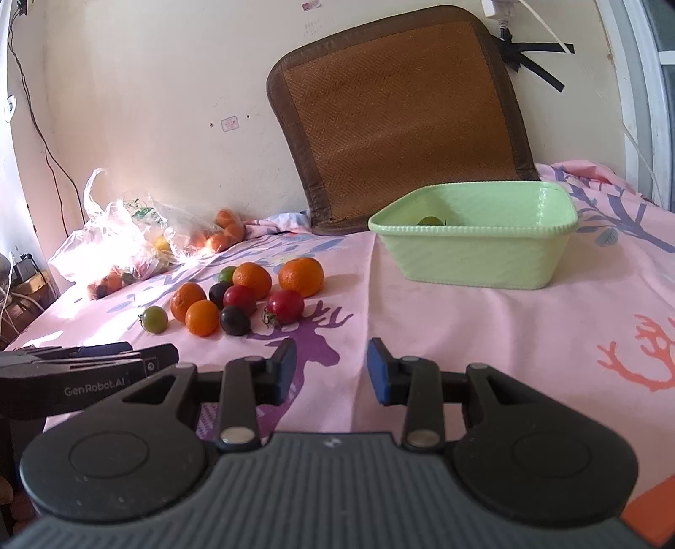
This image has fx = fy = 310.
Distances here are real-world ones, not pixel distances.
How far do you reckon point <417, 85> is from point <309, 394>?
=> About 44.8 centimeters apart.
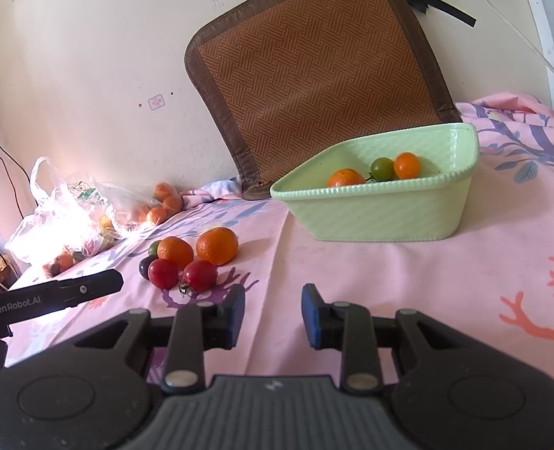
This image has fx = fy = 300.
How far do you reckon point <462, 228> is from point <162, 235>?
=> About 39.6 centimeters apart.
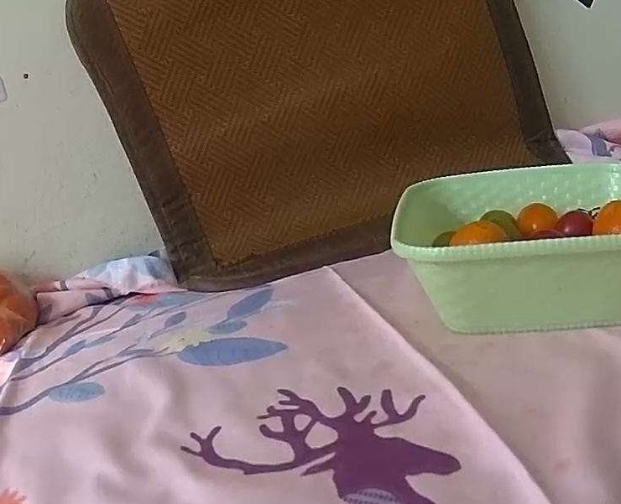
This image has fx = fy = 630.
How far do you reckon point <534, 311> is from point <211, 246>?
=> About 32.1 centimeters apart.
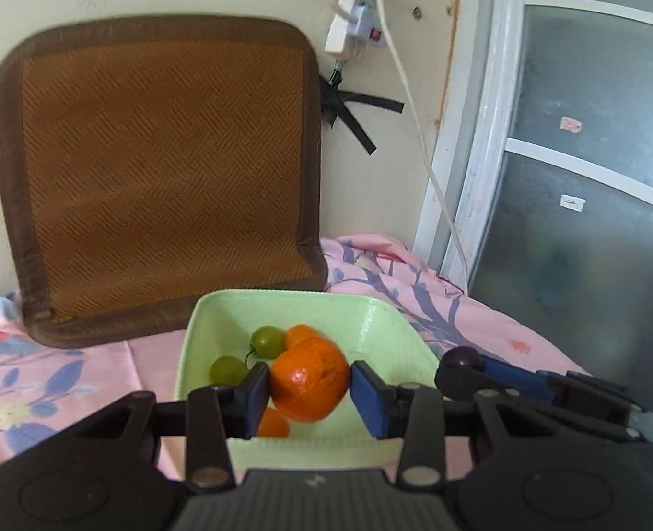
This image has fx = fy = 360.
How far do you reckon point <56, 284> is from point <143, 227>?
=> About 12.0 centimeters apart.
